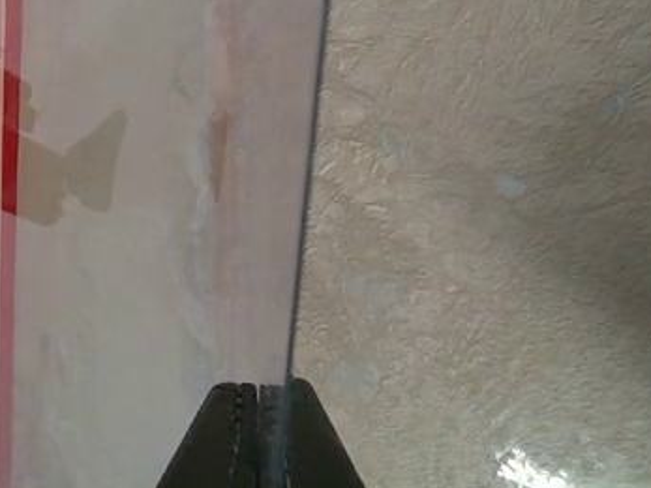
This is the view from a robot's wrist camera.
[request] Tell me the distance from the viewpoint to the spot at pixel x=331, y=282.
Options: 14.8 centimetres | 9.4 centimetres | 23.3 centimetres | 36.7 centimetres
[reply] 14.8 centimetres
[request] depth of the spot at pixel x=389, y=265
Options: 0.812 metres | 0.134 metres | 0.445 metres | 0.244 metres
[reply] 0.134 metres
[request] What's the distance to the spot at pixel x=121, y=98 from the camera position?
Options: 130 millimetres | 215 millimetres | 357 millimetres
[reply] 215 millimetres
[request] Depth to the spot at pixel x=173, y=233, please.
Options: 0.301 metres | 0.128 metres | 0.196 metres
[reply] 0.196 metres
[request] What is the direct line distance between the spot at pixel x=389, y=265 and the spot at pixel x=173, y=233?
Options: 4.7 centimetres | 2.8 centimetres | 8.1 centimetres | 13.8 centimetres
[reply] 8.1 centimetres
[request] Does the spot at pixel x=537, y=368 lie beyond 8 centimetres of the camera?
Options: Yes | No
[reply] Yes
